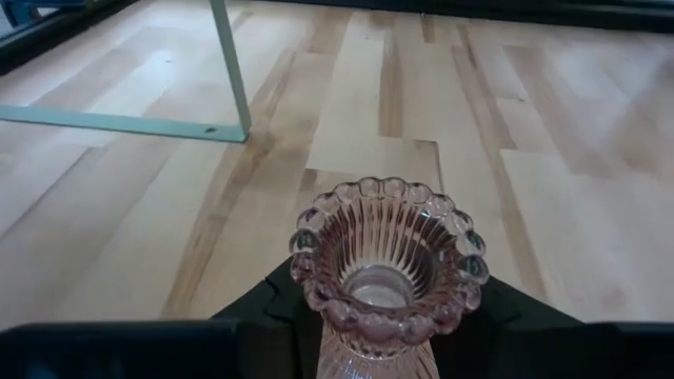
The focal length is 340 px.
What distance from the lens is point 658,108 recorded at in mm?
290

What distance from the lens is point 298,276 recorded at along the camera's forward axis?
0.216 feet

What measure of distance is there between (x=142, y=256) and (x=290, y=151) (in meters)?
0.11

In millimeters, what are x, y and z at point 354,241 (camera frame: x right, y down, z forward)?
(4, 12, 84)

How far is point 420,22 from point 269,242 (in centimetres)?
36.5

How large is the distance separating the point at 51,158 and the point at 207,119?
101 millimetres

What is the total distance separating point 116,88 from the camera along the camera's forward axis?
0.28 metres

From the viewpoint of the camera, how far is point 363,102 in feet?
0.93

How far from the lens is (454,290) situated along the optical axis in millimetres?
65

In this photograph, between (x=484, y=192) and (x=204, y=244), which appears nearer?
(x=204, y=244)

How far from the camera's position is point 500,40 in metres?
0.39

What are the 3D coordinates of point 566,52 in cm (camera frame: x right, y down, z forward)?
(24.8, -15.4, 37.1)

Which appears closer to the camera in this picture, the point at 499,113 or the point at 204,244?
the point at 204,244

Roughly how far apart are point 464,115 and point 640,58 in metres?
0.25

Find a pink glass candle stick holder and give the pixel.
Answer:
(389, 264)

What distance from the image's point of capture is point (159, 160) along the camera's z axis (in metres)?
0.22

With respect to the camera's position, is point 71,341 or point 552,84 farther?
point 552,84

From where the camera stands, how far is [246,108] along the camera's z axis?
0.761 feet
